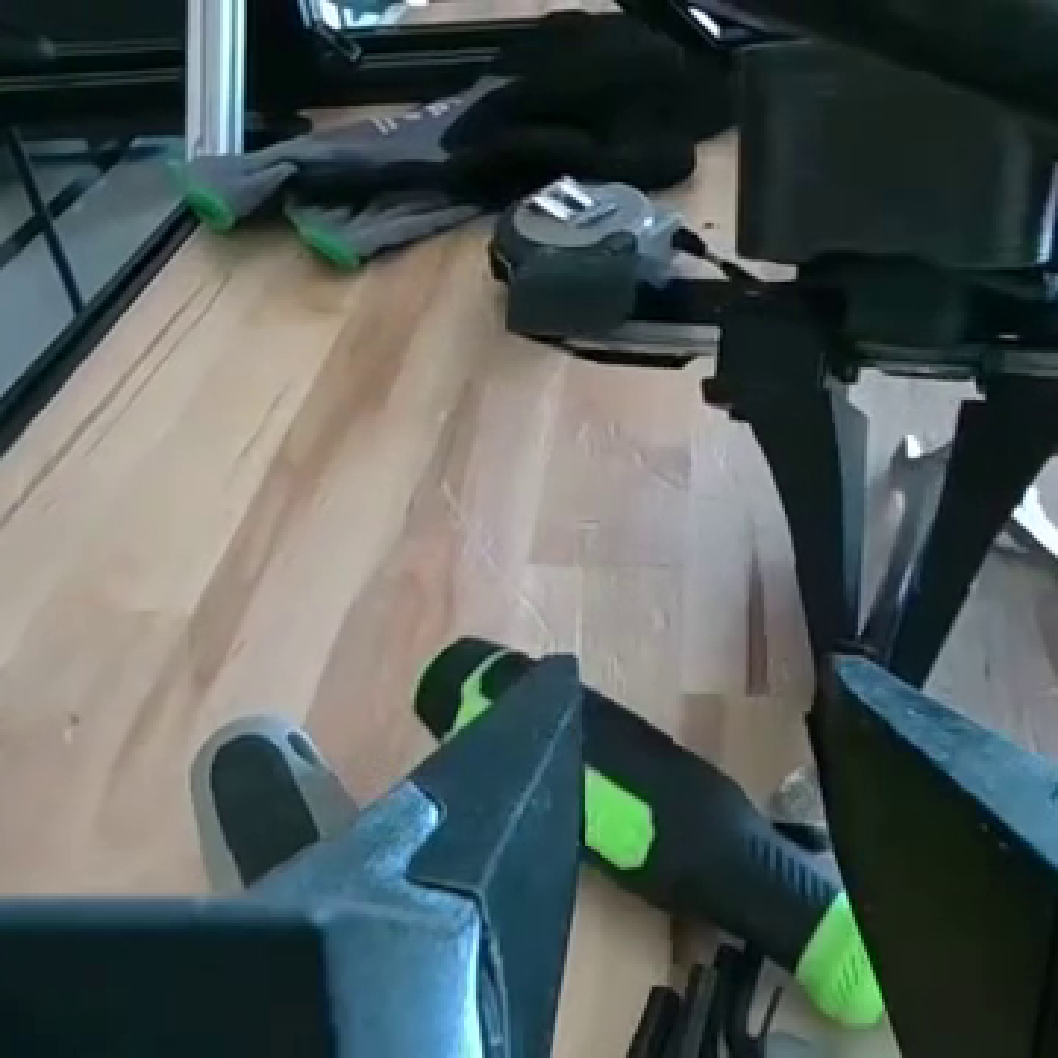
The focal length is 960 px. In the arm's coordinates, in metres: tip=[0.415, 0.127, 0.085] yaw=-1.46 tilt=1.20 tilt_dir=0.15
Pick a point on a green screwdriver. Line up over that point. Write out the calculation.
Green screwdriver: pixel (680, 839)
Where the gripper would land: (718, 999)
Offset right in the image ≈ -0.005 m
Offset up in the image ≈ 0.022 m
Image right, in the arm's axes = (cos(yaw), sin(yaw)) = (cos(-1.46), sin(-1.46)) = (0.111, -0.994)
Image up, in the arm's axes = (-sin(yaw), cos(yaw)) = (0.994, 0.111)
Move = offset right × image right + offset up × image up = -0.005 × (0.111, -0.994) + 0.022 × (0.994, 0.111) = (0.021, 0.007) m
Goal = tip + move = (0.415, 0.127) + (0.021, 0.007) = (0.436, 0.134) m
Length of the move = √(0.021² + 0.007²) = 0.022 m
Already lined up (within 0.02 m)? 0.022 ≥ 0.02, so no
